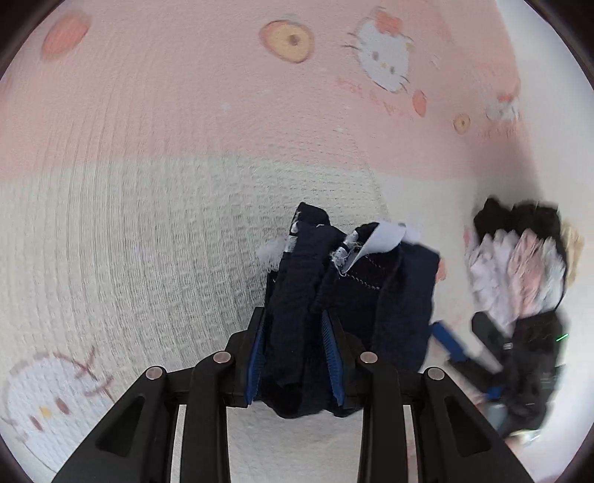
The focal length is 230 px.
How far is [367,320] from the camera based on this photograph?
11.8cm

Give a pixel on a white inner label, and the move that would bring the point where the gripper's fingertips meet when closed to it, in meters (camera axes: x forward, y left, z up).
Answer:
(382, 237), offset (-0.006, -0.051, 0.042)

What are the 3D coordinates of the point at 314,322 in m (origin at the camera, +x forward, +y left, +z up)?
(0.109, -0.010, -0.035)

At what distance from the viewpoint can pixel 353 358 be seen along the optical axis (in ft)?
0.247

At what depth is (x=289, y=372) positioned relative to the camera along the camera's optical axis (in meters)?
0.099

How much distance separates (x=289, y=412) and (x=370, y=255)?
9.7 cm

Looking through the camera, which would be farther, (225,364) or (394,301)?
(394,301)

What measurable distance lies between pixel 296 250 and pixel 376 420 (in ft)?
0.298

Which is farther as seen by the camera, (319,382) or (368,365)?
(319,382)

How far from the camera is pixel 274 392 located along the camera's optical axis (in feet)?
0.327

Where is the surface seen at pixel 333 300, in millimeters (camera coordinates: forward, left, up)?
(115, -20, -25)

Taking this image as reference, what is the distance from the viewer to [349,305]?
0.382 feet

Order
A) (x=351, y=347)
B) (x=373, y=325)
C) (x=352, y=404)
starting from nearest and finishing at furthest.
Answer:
(x=352, y=404) → (x=351, y=347) → (x=373, y=325)

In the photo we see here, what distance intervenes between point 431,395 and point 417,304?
0.084m

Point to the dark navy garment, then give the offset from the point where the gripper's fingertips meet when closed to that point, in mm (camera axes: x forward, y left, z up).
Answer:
(352, 289), offset (-12, -32, 14)

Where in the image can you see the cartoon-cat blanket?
(149, 260)

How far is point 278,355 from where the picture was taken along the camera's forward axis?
10.1 cm

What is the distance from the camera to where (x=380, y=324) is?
11.8cm

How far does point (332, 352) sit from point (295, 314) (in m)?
0.030

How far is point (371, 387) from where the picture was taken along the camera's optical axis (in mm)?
60
